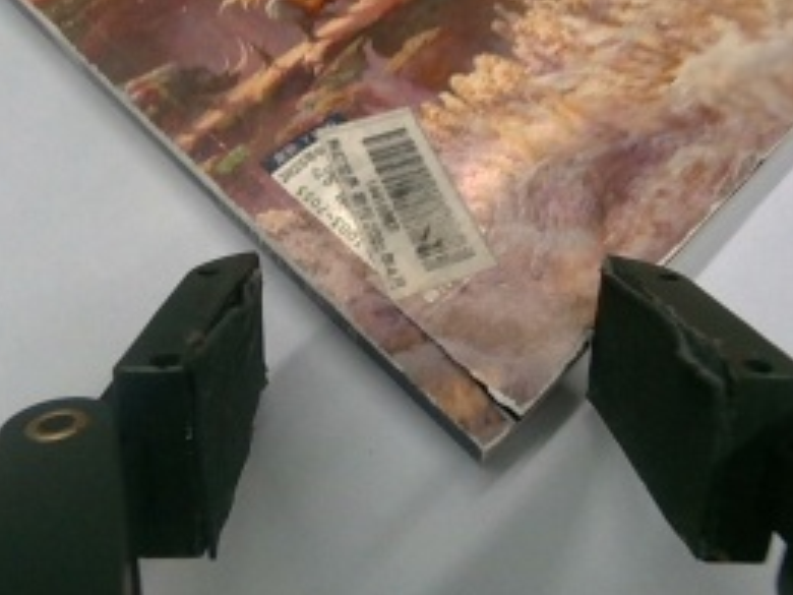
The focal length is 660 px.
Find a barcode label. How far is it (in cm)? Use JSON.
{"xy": [385, 190], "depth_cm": 12.3}
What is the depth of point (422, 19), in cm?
14.7
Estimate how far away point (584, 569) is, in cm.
9.5
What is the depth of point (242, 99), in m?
0.14
